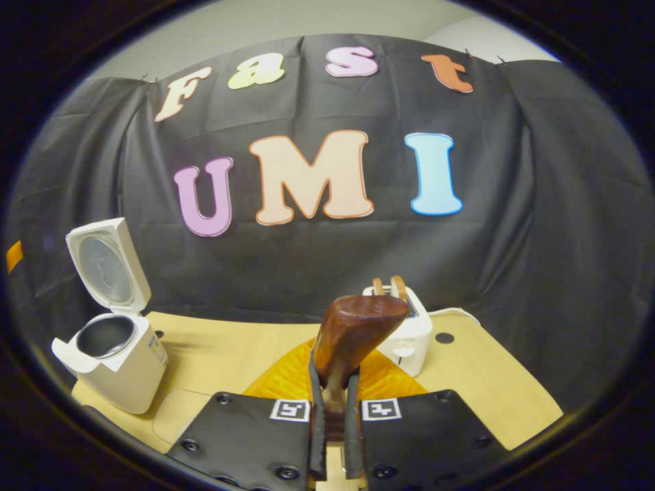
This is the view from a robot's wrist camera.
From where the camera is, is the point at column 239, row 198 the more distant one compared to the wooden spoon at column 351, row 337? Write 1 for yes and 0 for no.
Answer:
1
